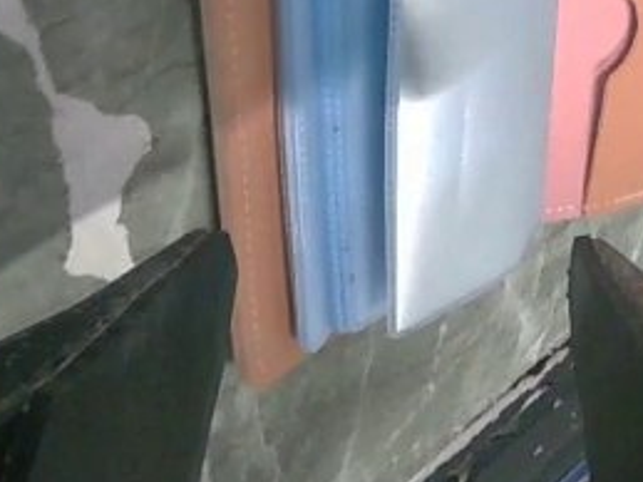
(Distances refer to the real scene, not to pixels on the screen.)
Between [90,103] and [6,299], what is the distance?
0.034 meters

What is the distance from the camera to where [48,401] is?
89 mm

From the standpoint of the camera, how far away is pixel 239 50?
16.0 centimetres

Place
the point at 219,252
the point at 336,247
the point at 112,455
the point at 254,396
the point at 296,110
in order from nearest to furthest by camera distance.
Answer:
the point at 112,455, the point at 219,252, the point at 296,110, the point at 336,247, the point at 254,396

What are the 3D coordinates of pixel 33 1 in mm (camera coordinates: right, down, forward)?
(-41, -34, 141)

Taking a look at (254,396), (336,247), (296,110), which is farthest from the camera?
(254,396)

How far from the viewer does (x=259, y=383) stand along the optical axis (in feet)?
0.669

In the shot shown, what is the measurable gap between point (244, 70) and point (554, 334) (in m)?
0.152

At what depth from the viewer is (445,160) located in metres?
0.180

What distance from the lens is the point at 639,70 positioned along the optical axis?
21.6cm

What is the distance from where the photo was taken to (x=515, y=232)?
8.19 inches

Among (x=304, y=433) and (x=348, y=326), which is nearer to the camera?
(x=348, y=326)

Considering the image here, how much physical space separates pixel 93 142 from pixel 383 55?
5.0cm

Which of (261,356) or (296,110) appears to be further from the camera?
(261,356)

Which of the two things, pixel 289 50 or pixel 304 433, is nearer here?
pixel 289 50

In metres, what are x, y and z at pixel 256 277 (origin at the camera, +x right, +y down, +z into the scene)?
(-0.012, 0.006, 0.187)

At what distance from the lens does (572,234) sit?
10.31 inches

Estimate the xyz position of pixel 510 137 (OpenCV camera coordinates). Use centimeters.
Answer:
(3.8, -2.1, 19.0)

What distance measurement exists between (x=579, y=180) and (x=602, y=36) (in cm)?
3.8

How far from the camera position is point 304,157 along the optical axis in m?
0.173

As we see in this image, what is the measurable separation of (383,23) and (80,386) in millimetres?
91

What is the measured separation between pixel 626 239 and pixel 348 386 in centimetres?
10.6

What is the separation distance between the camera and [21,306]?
0.163 meters
